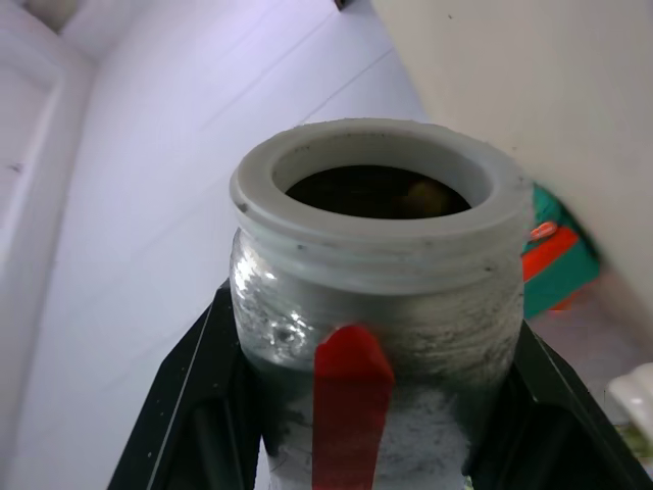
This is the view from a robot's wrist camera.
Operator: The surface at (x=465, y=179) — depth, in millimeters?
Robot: 63 millimeters from the camera.
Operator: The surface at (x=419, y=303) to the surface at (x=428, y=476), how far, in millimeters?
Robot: Looks like 34 millimeters.
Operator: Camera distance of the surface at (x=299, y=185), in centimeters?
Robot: 6.7 centimeters from the camera.
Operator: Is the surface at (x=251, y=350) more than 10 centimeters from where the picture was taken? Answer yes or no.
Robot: No.
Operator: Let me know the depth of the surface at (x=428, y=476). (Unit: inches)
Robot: Approximately 2.6 inches.
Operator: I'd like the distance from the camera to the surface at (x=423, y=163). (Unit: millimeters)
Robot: It's about 66 millimeters away.
